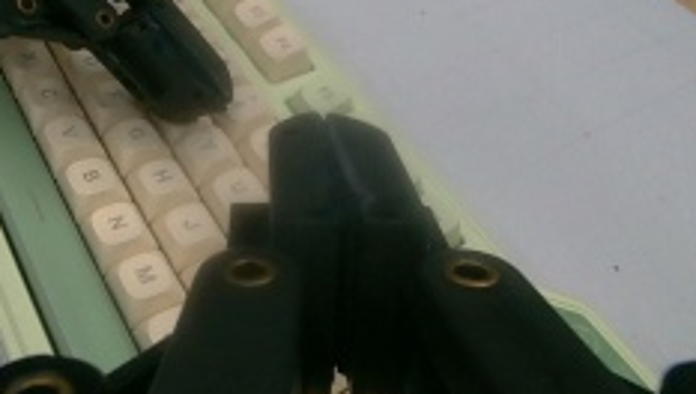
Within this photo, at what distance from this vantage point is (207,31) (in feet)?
0.767

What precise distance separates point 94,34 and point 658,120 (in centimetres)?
27.1

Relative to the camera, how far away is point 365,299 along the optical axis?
8.2 cm

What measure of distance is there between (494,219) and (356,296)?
0.191m

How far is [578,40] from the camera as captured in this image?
35.7 centimetres

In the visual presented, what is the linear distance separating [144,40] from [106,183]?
45mm

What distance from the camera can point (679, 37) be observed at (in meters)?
0.383

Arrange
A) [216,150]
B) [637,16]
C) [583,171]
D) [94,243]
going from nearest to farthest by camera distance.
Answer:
[94,243] < [216,150] < [583,171] < [637,16]

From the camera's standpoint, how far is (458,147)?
0.283 metres

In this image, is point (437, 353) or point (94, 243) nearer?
point (437, 353)

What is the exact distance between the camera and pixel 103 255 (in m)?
0.178

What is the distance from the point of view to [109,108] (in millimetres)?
206

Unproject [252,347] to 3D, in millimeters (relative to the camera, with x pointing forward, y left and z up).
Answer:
(62, 9, -14)

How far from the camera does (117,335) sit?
0.166 meters

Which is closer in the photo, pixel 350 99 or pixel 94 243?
pixel 94 243

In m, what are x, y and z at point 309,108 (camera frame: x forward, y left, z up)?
(0.224, 0.014, 0.031)

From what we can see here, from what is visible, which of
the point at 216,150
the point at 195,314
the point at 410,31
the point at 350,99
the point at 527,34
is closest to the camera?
the point at 195,314

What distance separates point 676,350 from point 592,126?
0.109 meters

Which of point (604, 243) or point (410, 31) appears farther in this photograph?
point (410, 31)

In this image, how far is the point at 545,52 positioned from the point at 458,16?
4.7 cm

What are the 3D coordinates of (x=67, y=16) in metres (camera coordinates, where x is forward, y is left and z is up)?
(0.165, 0.076, 0.049)

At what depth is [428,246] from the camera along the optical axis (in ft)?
0.275

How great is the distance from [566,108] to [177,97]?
20.0 cm
